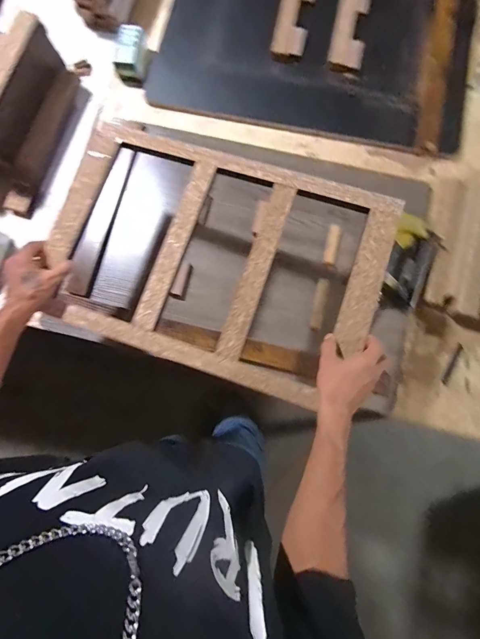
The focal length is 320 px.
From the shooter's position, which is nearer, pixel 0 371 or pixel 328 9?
pixel 0 371

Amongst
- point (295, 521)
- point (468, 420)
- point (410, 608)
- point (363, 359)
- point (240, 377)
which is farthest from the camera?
point (410, 608)

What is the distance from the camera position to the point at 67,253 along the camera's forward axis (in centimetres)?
56.5

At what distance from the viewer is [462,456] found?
161.8 cm

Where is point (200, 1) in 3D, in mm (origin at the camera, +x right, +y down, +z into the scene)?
(-105, -848, 848)

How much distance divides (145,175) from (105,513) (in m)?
0.71

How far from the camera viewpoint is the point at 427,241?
2.290ft

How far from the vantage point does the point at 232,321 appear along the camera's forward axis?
1.698 ft

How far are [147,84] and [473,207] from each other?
0.84 metres

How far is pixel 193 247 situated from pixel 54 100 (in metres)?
0.51

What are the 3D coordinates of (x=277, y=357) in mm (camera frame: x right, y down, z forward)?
(80, 80, 678)

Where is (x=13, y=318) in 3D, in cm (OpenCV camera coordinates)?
(-34.5, -0.1, 48.5)

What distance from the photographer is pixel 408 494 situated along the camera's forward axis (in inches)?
67.44

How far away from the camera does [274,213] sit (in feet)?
1.78

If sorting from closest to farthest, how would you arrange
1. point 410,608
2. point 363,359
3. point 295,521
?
point 295,521
point 363,359
point 410,608

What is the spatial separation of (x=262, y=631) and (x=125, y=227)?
0.75m

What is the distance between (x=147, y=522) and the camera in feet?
0.83

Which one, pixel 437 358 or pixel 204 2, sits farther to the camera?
pixel 204 2

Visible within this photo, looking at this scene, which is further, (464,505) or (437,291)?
(464,505)

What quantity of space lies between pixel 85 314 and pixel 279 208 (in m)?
0.38

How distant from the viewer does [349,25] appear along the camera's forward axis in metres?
0.79

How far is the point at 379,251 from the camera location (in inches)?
20.49

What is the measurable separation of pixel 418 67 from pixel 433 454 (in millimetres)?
1752
